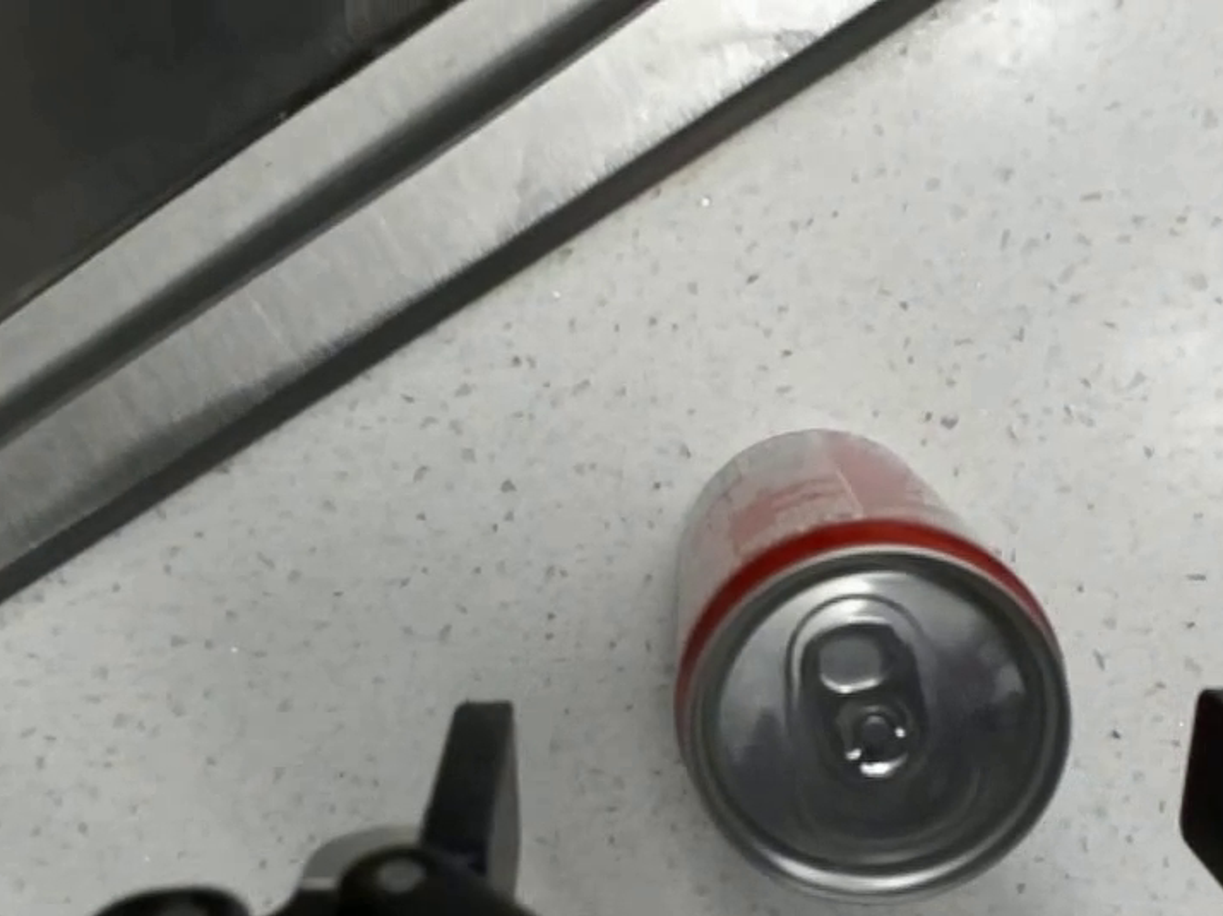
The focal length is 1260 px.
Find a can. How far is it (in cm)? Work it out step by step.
Location: (867, 673)
Endpoints: (710, 812), (982, 544)
Apparent size = sqrt((982 - 710)**2 + (812 - 544)**2) = 382 px
Actual size ~ 5.6 cm
Distance = focal length * actual size / apparent size = 1260 * 5.6 / 382 = 18.5 cm
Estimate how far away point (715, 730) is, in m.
0.19
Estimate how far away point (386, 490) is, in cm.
28.7
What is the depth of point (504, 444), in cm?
28.4
